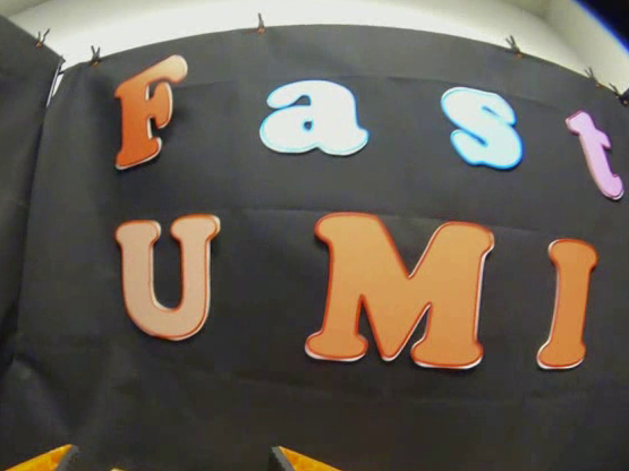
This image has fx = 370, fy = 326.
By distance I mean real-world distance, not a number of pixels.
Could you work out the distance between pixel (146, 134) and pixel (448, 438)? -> ~102.6 cm
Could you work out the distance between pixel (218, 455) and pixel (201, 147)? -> ~79.0 cm
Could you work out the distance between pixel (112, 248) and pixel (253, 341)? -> ~41.7 cm
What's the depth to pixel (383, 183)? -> ~73.1 cm
